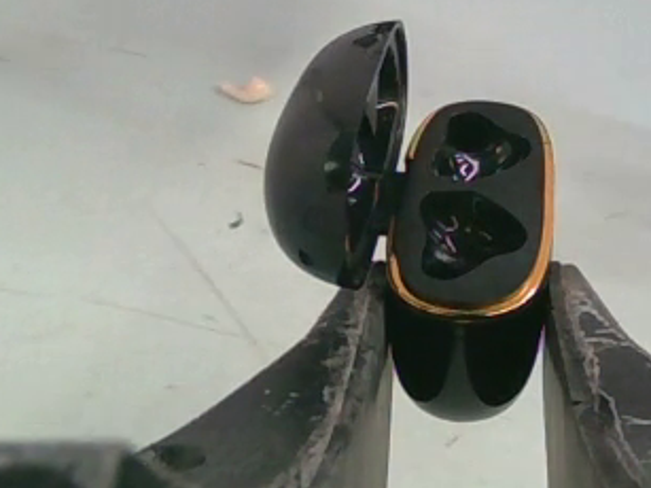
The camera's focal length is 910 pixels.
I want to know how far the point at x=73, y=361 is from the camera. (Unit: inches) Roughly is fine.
15in
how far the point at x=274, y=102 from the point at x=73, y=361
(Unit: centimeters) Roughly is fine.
21cm
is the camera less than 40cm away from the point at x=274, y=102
no
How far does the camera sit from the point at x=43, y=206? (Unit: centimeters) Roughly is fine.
46cm
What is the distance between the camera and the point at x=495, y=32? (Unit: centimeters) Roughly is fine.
61cm
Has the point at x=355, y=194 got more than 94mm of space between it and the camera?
yes
